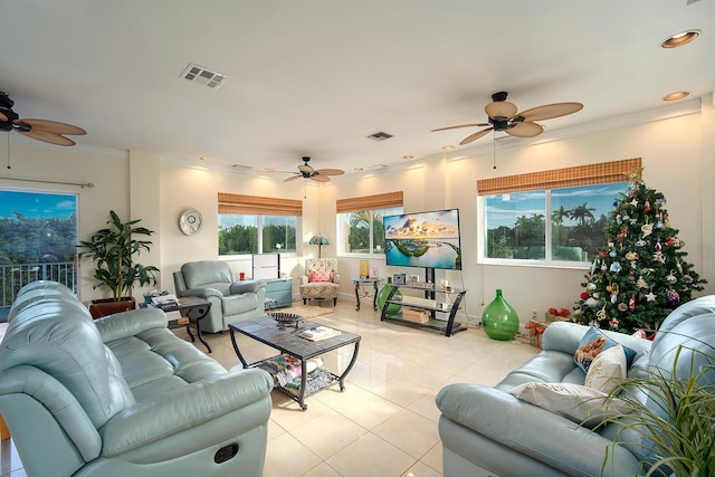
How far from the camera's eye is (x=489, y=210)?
16.1 ft

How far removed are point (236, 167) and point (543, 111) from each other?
5012 millimetres

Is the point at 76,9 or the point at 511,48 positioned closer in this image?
the point at 76,9

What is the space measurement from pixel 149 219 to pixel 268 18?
410 cm

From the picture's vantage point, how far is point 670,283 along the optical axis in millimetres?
2830

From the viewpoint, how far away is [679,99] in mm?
3182

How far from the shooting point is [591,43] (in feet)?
7.27

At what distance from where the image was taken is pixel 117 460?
126 centimetres

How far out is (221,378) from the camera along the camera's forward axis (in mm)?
1616

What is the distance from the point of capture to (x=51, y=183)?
13.8ft

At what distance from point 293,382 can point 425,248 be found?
2930 mm

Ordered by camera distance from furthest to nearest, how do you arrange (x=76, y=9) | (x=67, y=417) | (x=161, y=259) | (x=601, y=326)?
(x=161, y=259) → (x=601, y=326) → (x=76, y=9) → (x=67, y=417)

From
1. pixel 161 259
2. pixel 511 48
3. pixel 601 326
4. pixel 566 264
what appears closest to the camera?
pixel 511 48

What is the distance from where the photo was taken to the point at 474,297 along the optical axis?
4.89 metres

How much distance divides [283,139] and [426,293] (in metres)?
3.13

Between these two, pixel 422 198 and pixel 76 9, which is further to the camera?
pixel 422 198

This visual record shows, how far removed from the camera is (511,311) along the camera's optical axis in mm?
4133

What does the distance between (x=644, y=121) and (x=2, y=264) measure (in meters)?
8.02

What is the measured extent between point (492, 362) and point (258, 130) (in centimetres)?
380

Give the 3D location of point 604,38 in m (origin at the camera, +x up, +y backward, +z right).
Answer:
(1.37, -2.17, 1.69)

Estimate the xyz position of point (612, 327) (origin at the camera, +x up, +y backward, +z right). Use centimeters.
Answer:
(-86, -304, 245)

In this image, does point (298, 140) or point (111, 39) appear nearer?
point (111, 39)

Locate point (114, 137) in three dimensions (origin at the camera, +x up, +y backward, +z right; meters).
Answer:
(1.31, -4.13, -3.17)
